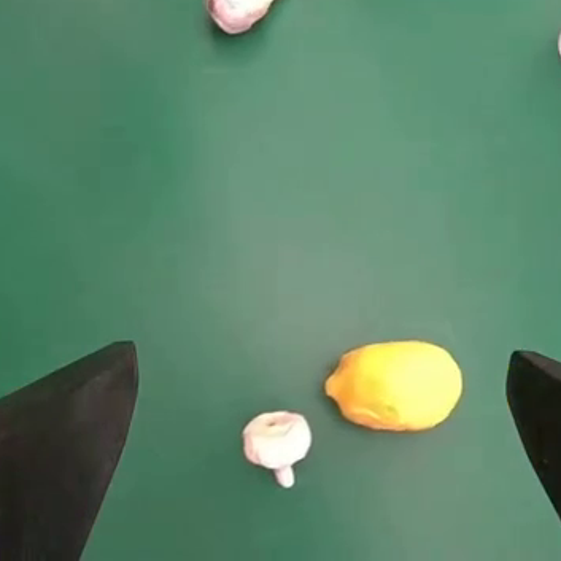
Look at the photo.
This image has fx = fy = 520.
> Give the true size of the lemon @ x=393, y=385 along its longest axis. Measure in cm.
7.0 cm
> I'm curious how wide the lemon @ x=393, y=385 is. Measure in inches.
1.7 in
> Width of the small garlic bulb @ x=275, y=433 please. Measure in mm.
35 mm
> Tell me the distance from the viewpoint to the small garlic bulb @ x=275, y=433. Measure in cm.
26.7 cm
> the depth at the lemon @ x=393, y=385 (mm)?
255 mm
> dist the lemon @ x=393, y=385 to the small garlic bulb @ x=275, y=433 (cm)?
6.5 cm
